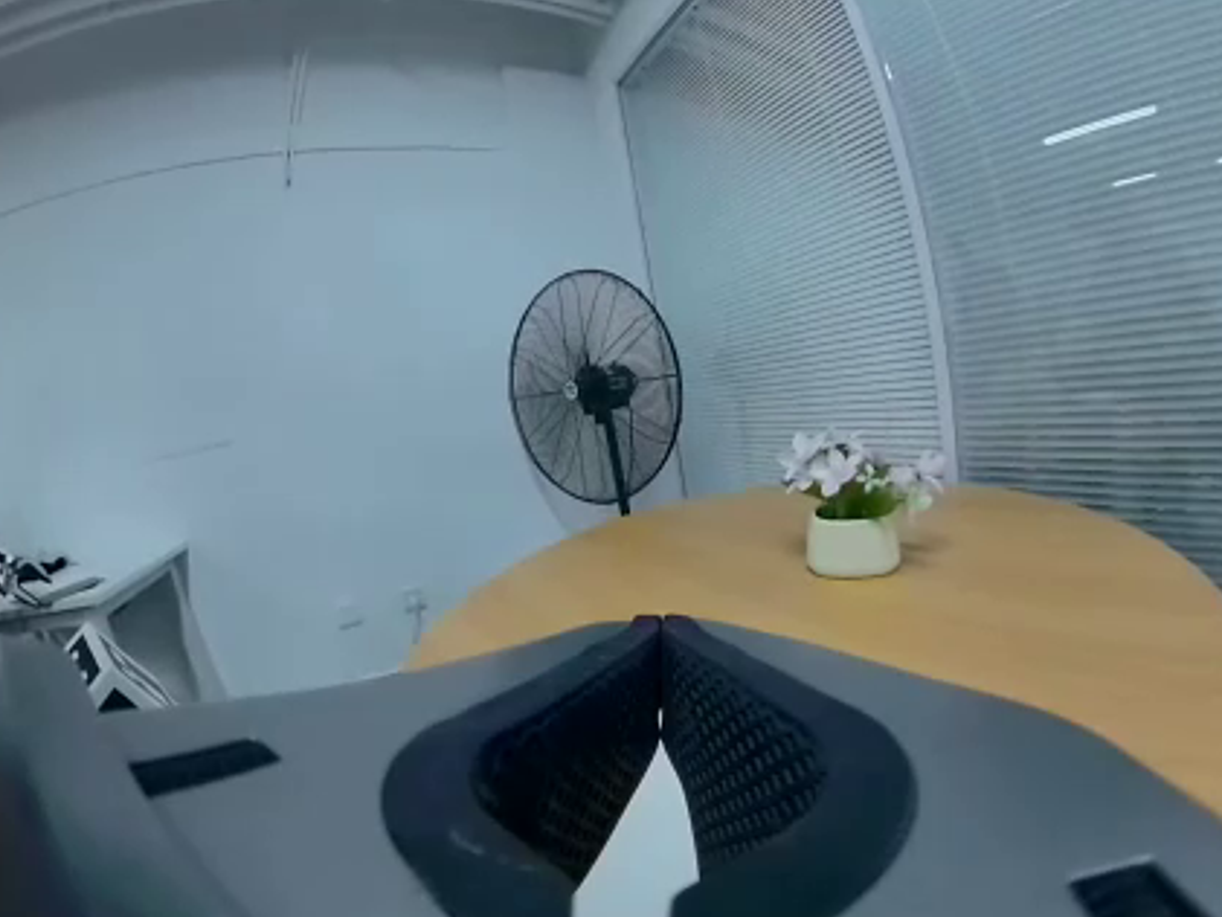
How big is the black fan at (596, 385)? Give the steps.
True size ≈ 78.4 cm
Edge pixels: (596, 271), (596, 500)
Size in the image = 500 − 271 = 229 px
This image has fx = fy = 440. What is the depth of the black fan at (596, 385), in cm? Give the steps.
Distance from the camera = focal length × true size / size in the image = 440 × 78.4 / 229 = 150.6 cm
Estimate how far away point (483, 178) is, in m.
1.63
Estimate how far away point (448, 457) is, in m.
1.53
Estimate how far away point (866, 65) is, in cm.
83.4
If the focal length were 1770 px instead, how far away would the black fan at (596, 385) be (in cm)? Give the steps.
Distance from the camera = focal length × true size / size in the image = 1770 × 78.4 / 229 = 606.0 cm
